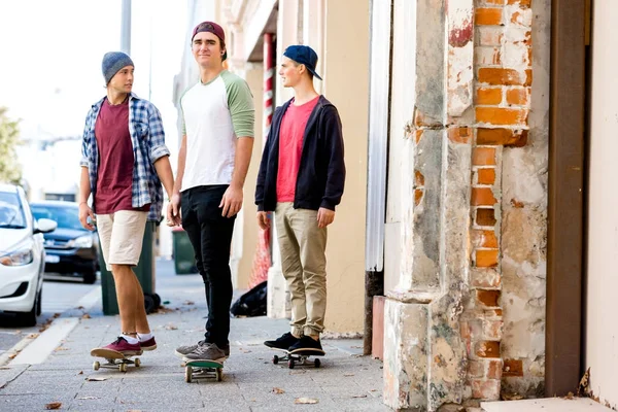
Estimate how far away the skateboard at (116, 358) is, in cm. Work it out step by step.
Edges: (90, 353), (141, 355)
Real size ≈ 33.7 cm
Size in pixels = √((141 - 90)² + (355 - 353)²) = 51 px
Focal length ≈ 980 px
Distance from the camera = focal length × real size / size in pixels = 980 × 33.7 / 51 = 647.6 cm
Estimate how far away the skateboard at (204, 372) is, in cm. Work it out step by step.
Edges: (185, 371), (222, 371)
Real size ≈ 22.6 cm
Size in pixels = 222 - 185 = 37 px
Distance from the camera = focal length × real size / size in pixels = 980 × 22.6 / 37 = 598.6 cm
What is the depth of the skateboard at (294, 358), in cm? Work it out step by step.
Edges: (272, 358), (321, 363)
Real size ≈ 32.8 cm
Size in pixels = √((321 - 272)² + (363 - 358)²) = 49 px
Distance from the camera = focal length × real size / size in pixels = 980 × 32.8 / 49 = 656.0 cm
